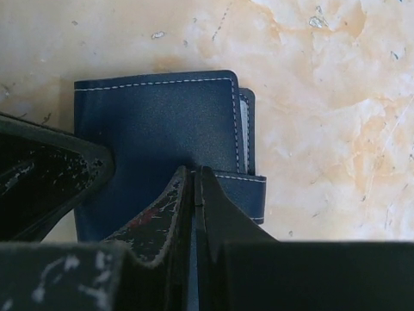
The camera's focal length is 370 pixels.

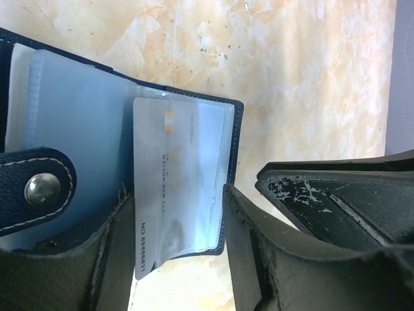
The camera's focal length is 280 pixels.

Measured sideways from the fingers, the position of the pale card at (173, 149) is 4 mm to the left.
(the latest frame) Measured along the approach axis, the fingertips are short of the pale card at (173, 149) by 16 mm.
